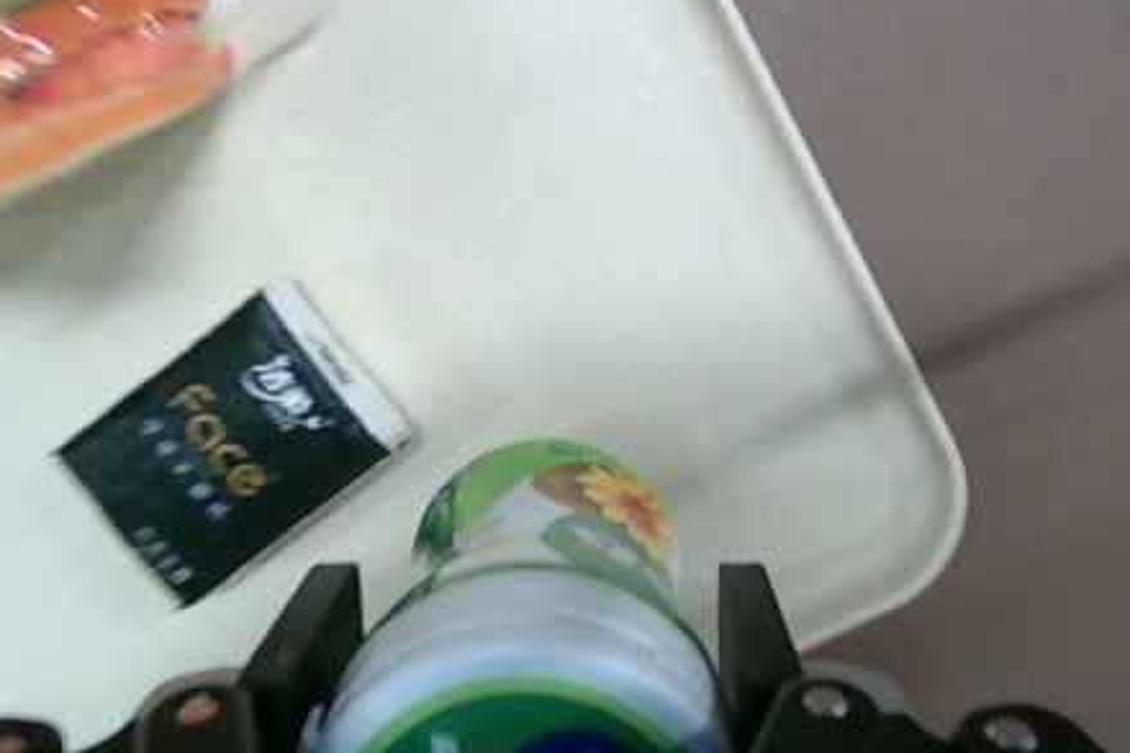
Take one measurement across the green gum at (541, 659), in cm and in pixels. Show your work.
Actual size ≈ 4.4 cm
Endpoints: (353, 659), (710, 659)
Size in the image = 710 - 353 = 357 px
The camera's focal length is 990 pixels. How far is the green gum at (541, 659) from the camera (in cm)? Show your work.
Depth = focal length · actual size / size in the image = 990 · 4.4 / 357 = 12.2 cm
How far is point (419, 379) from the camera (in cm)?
27.4
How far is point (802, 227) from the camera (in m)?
0.264
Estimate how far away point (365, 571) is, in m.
0.281
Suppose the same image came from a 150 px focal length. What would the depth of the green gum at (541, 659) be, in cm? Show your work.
Depth = focal length · actual size / size in the image = 150 · 4.4 / 357 = 1.8 cm
